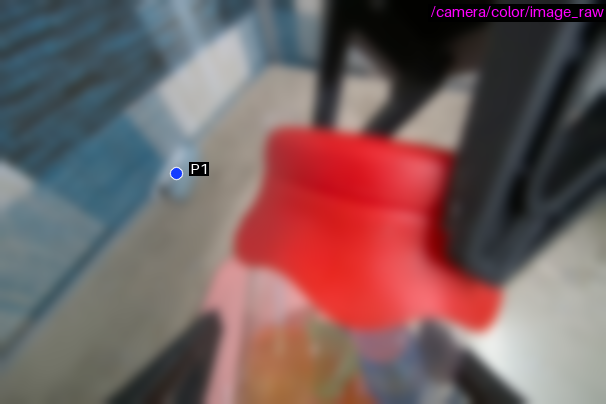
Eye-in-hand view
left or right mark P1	left
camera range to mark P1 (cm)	38.9
